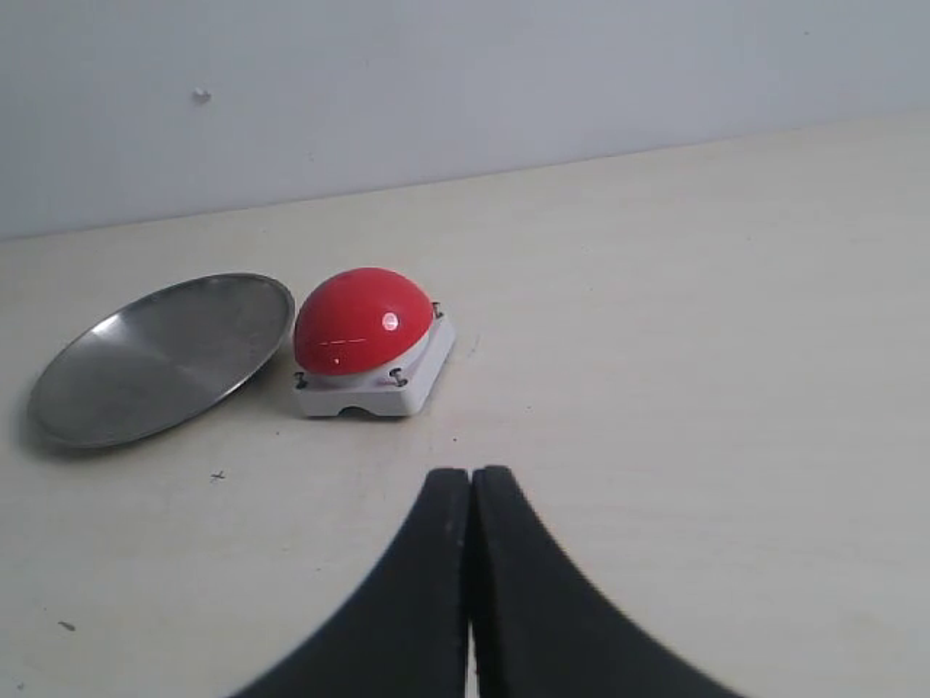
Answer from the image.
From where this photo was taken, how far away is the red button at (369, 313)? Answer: 438 millimeters
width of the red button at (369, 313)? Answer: 87 millimeters
